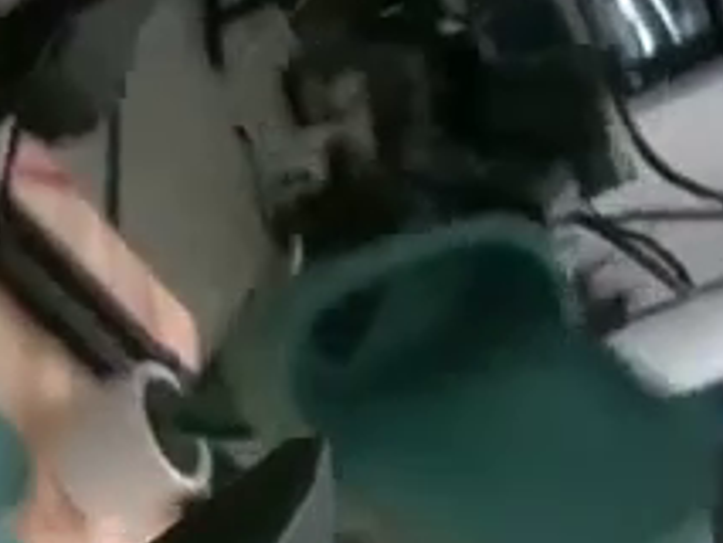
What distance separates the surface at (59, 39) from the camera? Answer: Close to 0.665 m.
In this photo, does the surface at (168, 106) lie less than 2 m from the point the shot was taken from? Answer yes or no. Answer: no
